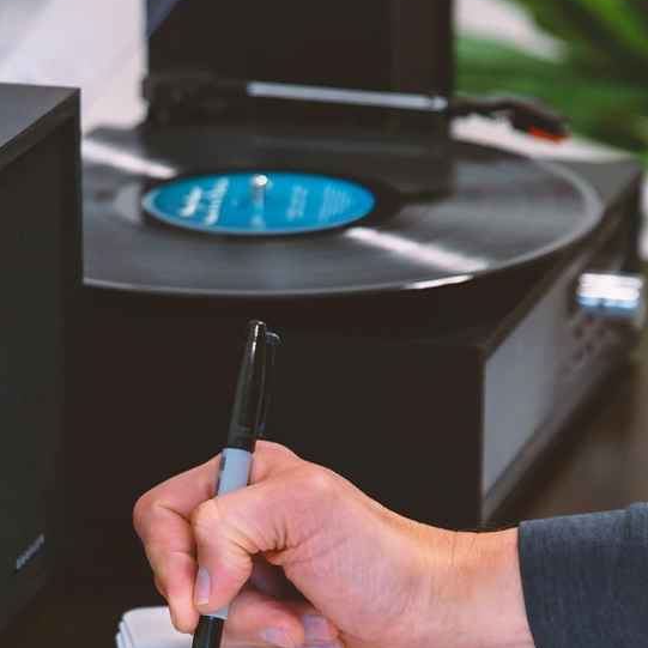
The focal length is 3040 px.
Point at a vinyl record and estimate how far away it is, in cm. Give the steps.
Pixel: (328, 168)
Edge pixels: (88, 211), (601, 211)
Size in the image = 601 - 88 = 513 px
Physical size ≈ 25.9 cm
Depth = focal length * physical size / size in the image = 3040 * 25.9 / 513 = 153.5 cm
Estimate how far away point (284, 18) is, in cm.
179.3
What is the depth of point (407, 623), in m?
1.298
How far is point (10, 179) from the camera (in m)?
1.295
